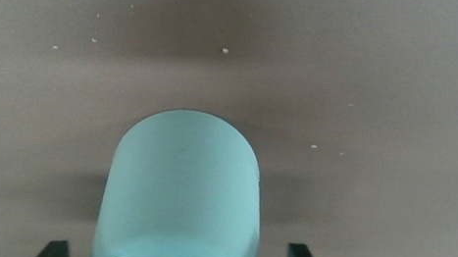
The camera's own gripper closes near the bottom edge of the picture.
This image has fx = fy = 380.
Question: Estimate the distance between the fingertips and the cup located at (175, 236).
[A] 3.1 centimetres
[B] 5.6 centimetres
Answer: [B]

